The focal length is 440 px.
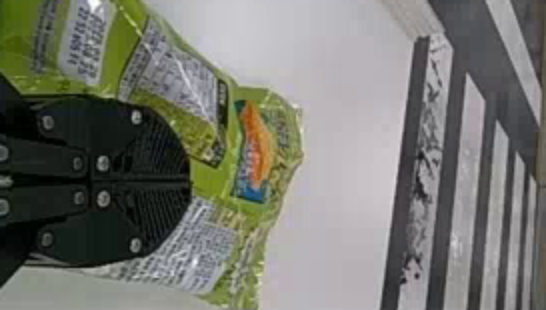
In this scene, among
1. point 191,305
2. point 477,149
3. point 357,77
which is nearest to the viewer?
point 191,305

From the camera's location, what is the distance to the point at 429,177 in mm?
2580

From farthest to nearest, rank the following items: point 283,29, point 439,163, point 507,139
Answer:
1. point 507,139
2. point 439,163
3. point 283,29

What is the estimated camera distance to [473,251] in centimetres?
327.2

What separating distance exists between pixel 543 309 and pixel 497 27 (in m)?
4.107

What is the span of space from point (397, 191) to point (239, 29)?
6.644ft

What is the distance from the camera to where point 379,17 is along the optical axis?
0.527 meters

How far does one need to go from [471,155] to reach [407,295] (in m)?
1.431

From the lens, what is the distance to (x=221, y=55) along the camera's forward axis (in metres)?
0.339

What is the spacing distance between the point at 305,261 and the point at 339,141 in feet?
0.430

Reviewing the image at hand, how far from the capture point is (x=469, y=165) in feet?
10.469

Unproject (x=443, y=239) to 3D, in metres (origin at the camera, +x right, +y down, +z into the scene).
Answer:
(1.130, 0.557, 2.752)

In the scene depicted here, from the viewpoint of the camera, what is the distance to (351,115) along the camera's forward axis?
0.472 m

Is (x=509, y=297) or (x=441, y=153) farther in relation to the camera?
(x=509, y=297)

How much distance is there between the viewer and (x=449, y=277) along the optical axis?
283.6 centimetres

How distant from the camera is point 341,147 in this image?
17.97 inches

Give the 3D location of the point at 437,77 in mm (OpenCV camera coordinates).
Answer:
(1046, -499, 2690)

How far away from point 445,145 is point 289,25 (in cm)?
264.4

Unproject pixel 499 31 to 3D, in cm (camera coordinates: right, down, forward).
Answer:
(213.5, -117.9, 393.2)

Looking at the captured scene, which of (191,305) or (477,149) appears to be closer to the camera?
(191,305)

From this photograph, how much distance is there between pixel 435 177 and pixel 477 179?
0.928m

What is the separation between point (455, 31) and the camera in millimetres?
2968

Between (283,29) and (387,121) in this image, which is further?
(387,121)
